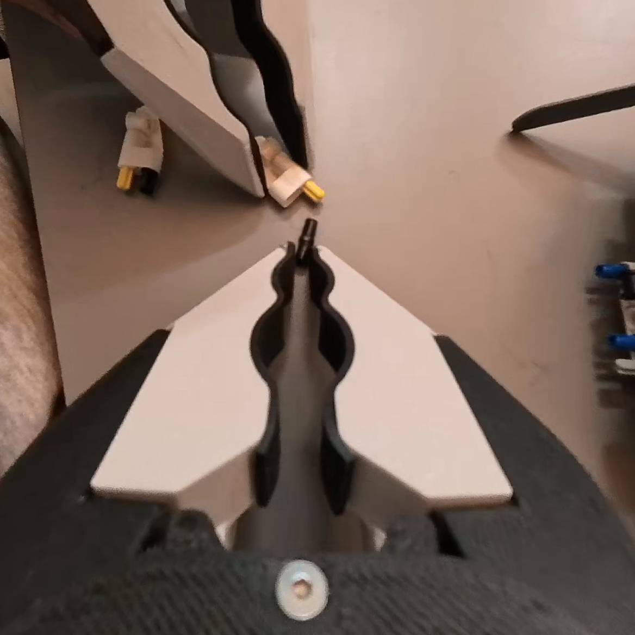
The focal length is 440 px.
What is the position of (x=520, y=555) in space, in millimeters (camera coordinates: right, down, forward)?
(26, 30, 60)

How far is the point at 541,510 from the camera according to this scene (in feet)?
0.214

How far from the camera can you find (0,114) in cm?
18.0

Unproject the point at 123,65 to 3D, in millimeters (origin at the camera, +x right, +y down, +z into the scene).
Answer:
(-52, -68, 111)

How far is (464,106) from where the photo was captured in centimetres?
16.9

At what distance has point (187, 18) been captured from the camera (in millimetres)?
172

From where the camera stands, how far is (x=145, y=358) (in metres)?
0.087

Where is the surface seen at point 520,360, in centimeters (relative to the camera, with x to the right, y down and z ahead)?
(6.8, 1.3, 15.1)

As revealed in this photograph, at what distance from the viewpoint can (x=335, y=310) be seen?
10.2 cm

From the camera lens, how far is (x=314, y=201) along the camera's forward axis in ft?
0.524

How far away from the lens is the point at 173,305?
0.494 ft

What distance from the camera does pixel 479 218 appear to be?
16.1 cm
